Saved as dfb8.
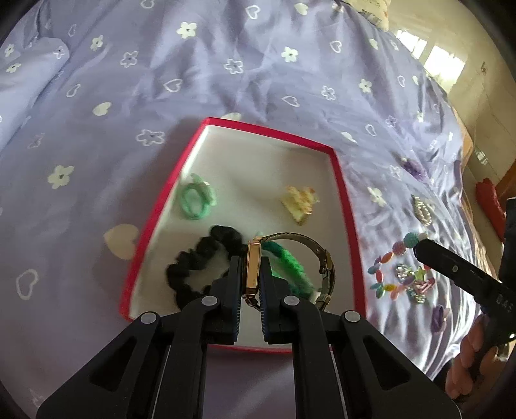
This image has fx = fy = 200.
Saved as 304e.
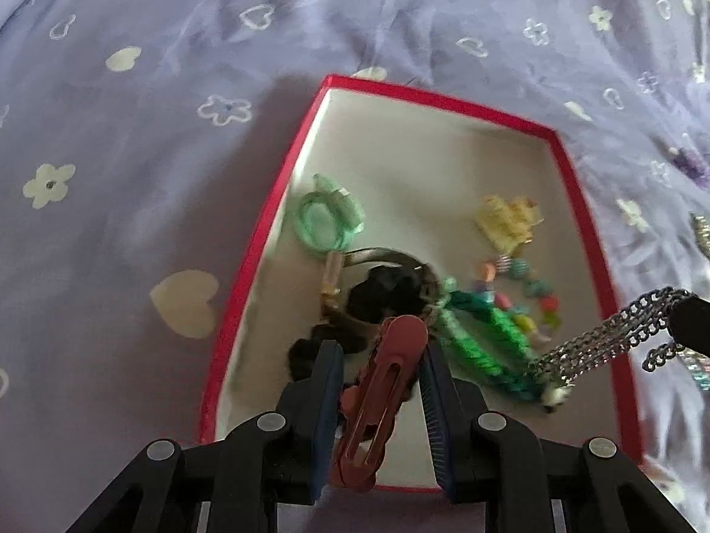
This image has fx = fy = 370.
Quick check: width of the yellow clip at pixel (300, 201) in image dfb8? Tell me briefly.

My estimate is 4.0 cm.

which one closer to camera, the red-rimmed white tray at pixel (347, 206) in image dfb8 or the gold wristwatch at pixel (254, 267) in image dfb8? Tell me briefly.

The gold wristwatch is closer.

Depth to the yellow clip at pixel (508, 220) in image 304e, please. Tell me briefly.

Its depth is about 22.3 cm.

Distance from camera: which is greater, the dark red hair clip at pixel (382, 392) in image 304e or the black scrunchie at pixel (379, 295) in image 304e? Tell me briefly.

The black scrunchie is more distant.

